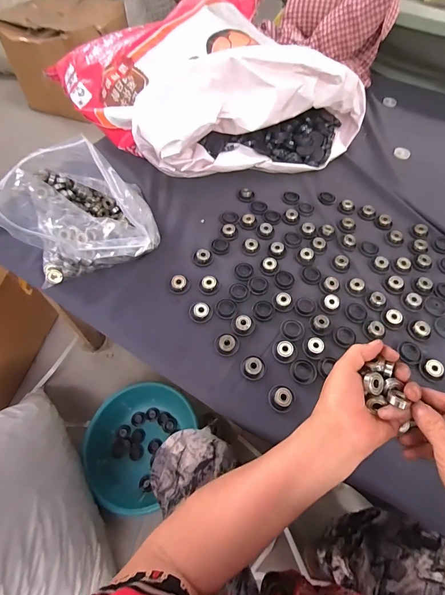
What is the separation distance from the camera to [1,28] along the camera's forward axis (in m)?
1.459

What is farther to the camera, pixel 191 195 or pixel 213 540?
pixel 191 195

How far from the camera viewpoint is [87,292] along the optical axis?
20.10 inches

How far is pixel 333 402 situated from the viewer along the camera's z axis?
0.322 meters

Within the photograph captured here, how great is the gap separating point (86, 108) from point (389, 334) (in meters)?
0.720

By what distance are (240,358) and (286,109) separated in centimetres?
43.8

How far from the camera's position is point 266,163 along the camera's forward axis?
1.975 feet

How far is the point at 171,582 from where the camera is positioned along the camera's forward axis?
31.0cm

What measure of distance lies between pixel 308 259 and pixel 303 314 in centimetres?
10.3

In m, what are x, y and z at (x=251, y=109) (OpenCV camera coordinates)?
(0.050, -0.318, 0.526)

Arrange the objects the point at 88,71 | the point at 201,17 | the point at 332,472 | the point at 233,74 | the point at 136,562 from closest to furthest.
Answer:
the point at 332,472 < the point at 136,562 < the point at 233,74 < the point at 201,17 < the point at 88,71

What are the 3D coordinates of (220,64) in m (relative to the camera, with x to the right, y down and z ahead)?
(-0.002, -0.371, 0.493)

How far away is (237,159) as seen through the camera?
58.1 cm

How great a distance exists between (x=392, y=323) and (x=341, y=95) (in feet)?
1.373

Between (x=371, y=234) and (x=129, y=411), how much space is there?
70.2 centimetres

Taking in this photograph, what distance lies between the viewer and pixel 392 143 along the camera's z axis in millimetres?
702

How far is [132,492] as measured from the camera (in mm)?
796

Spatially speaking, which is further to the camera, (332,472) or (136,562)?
(136,562)

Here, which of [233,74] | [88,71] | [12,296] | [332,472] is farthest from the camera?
[12,296]

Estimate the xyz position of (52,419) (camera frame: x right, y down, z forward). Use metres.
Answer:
(-0.368, 0.260, 0.751)

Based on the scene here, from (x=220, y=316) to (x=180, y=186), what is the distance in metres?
0.295

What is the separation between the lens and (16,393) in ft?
3.001
